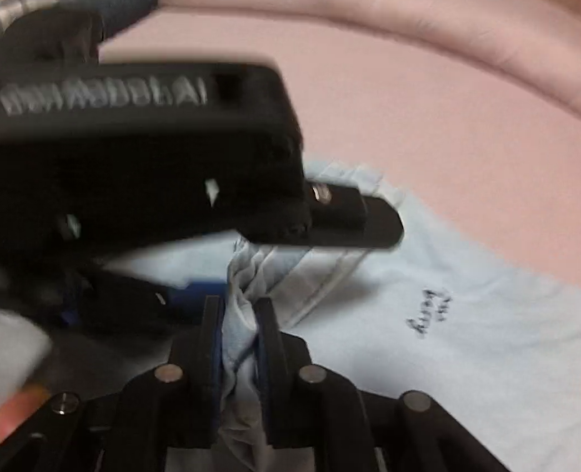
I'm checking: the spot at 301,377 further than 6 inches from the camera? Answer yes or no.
No.
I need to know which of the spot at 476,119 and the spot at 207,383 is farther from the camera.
The spot at 476,119.
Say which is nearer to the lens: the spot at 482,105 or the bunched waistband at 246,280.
The bunched waistband at 246,280.
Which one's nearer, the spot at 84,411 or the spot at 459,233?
The spot at 84,411.
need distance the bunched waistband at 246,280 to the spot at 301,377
2.7 inches.
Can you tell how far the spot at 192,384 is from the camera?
3.0 inches.
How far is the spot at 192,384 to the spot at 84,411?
1.1 inches.
